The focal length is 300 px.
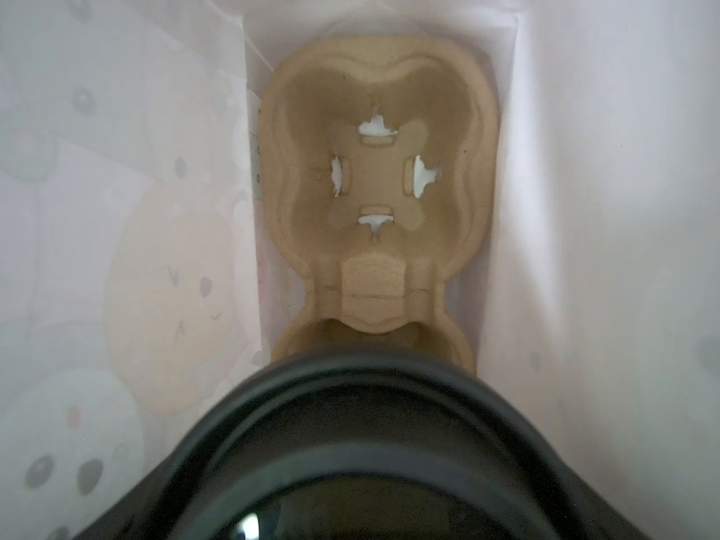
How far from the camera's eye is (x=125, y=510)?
0.059 metres

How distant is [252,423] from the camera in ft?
0.222

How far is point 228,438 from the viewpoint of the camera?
67mm

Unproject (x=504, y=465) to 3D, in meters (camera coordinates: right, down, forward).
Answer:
(0.029, 0.036, 0.061)

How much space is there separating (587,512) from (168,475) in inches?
3.17

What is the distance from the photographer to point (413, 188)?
0.505 ft

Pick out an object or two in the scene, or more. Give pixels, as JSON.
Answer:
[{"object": "round black lid", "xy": [360, 448]}, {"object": "beige carrier", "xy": [379, 177]}]

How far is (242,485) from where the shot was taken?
0.054 meters

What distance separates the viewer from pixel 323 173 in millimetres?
149

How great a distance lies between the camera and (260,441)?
0.062 m

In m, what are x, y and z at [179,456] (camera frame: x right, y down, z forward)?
(-0.038, 0.036, 0.065)

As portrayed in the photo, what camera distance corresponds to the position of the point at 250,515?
0.176 feet
